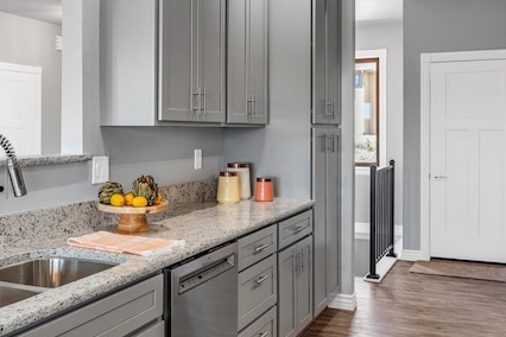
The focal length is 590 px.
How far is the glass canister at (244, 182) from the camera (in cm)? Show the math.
Endpoints: (240, 162), (242, 200)
Real size: about 24.3 cm
Size in the image = sqrt((242 - 240)^2 + (200 - 162)^2) = 38 px
Distance = focal length * real size / size in the image = 590 * 24.3 / 38 = 377.3 cm
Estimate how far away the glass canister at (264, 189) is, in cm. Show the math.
Endpoints: (264, 177), (264, 202)
Real size: about 15.8 cm
Size in the image = 202 - 177 = 25 px
Distance = focal length * real size / size in the image = 590 * 15.8 / 25 = 372.9 cm
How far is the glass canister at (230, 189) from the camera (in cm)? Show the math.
Endpoints: (228, 170), (228, 203)
Real size: about 20.4 cm
Size in the image = 203 - 170 = 33 px
Distance = focal length * real size / size in the image = 590 * 20.4 / 33 = 364.7 cm
